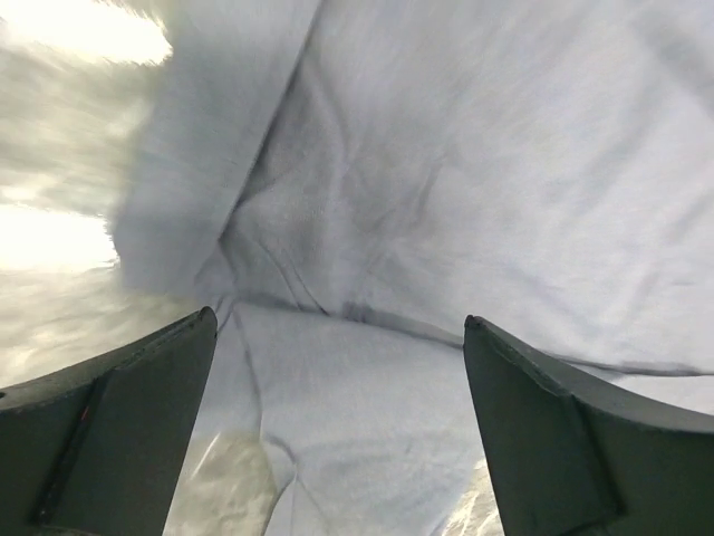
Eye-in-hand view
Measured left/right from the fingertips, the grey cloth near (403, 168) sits 2.8 centimetres right.
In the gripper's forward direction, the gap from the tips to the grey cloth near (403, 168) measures 9.0 centimetres.
